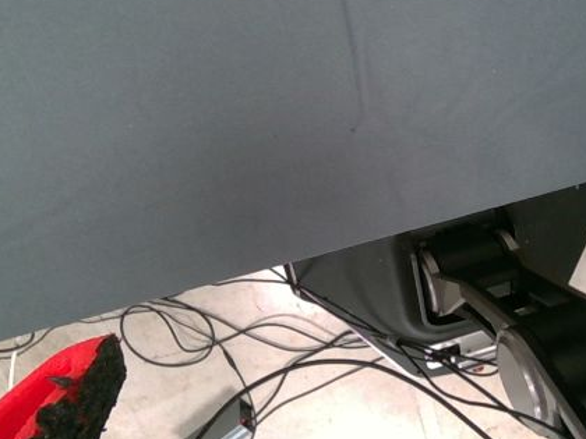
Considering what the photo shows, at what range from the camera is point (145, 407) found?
57.31 inches

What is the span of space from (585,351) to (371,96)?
421mm

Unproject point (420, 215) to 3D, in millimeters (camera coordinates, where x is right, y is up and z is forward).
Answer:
(72, 2, 302)

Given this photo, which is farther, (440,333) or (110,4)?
(440,333)

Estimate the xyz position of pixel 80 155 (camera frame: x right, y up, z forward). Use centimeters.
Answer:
(-10.1, 3.0, 27.0)

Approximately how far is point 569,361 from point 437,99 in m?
0.390

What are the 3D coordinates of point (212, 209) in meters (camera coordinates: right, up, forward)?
(-0.041, 0.005, 0.288)

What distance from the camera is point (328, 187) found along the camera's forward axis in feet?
0.950

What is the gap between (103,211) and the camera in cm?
28.1

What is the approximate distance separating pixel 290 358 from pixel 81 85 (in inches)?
49.43

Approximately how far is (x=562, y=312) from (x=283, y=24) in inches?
19.51

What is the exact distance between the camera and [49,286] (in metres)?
0.294

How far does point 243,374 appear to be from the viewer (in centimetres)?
143.9

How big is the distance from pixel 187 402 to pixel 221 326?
0.255m

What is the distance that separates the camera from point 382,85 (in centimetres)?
27.2

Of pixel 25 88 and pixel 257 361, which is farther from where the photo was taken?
pixel 257 361

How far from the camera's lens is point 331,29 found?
0.258m

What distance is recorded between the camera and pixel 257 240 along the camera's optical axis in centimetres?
29.8

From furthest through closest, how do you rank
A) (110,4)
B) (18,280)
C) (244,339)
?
(244,339) > (18,280) > (110,4)

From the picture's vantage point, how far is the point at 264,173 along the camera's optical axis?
0.927 feet

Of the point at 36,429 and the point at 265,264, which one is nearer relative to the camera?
the point at 36,429

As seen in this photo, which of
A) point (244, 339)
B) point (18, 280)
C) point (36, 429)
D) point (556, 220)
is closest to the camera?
point (36, 429)

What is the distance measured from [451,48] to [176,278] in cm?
18.7
